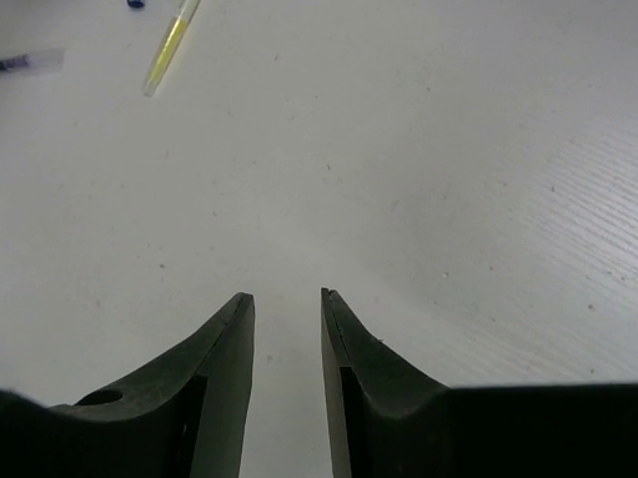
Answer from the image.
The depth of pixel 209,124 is 311 millimetres.
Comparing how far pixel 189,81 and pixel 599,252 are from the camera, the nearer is pixel 599,252.
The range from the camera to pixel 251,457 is 273 millimetres.
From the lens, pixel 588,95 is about 235 millimetres away.
